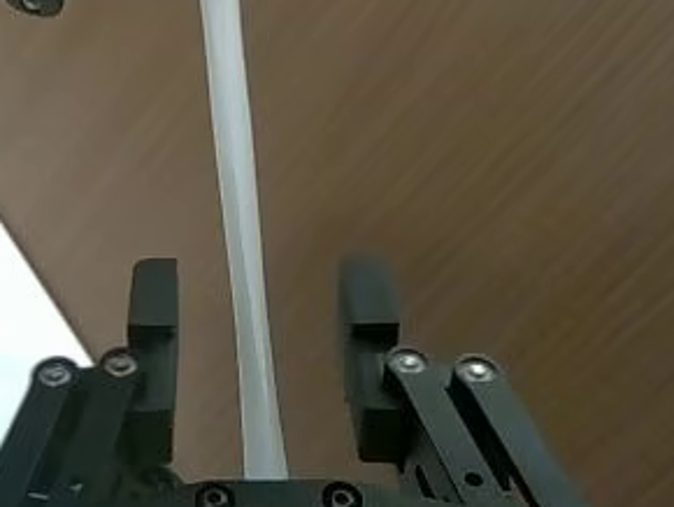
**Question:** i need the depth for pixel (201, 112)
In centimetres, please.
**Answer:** Depth: 60.1 cm.

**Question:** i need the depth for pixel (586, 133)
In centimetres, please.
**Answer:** Depth: 49.0 cm.

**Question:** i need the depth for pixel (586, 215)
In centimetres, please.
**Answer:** Depth: 48.8 cm.

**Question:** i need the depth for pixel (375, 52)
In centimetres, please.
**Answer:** Depth: 54.5 cm.

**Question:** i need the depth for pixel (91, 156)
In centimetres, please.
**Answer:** Depth: 64.5 cm.

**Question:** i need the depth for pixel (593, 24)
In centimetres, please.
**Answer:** Depth: 49.0 cm.

